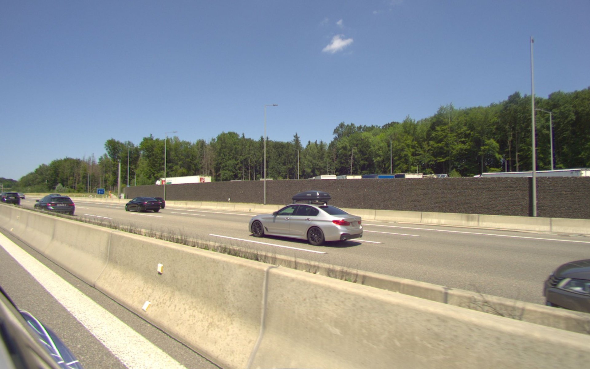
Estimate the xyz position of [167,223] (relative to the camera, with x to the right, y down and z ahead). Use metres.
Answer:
(-7.67, 2.41, 19.07)

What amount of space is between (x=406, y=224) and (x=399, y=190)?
737 inches

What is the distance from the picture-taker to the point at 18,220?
1025 cm

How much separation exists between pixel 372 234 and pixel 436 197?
1789 cm

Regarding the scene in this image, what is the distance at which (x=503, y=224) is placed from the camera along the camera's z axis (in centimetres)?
1845

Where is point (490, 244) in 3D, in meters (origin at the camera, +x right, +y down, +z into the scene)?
(7.86, 2.31, 12.05)

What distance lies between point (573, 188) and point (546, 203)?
1646 millimetres

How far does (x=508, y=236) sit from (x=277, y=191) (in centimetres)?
2450

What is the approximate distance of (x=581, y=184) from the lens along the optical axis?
62.3ft

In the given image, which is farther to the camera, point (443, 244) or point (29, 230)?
point (443, 244)

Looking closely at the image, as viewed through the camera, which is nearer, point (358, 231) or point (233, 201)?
point (358, 231)

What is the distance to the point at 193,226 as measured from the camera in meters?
17.2

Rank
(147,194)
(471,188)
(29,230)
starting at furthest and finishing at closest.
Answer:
(147,194), (471,188), (29,230)

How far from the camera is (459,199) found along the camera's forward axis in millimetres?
23490

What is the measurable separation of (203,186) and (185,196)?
558 centimetres

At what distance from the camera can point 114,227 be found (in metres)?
15.7

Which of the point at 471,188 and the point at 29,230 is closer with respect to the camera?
the point at 29,230

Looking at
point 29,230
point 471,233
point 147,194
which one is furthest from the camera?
point 147,194

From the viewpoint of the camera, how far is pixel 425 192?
25.2 m

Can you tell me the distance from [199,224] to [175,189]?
36.9 meters

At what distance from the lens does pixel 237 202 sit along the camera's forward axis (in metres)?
41.3

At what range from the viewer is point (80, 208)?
67.6ft

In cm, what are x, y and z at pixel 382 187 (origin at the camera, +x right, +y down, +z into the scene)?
(826, 38, 2766)
